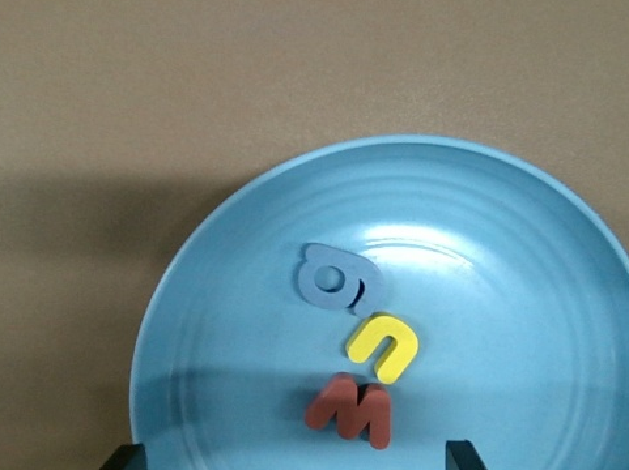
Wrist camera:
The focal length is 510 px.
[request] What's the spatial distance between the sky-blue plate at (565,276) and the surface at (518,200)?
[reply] approx 37 mm
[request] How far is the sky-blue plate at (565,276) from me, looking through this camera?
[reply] Roughly 190 mm.
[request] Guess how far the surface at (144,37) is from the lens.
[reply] About 194 mm from the camera.
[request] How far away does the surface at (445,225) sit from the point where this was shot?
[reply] About 191 mm from the camera.
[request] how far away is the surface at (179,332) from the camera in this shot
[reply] Roughly 183 mm from the viewpoint.
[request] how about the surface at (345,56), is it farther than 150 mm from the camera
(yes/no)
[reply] yes
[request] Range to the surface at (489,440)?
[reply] Its depth is about 200 mm.
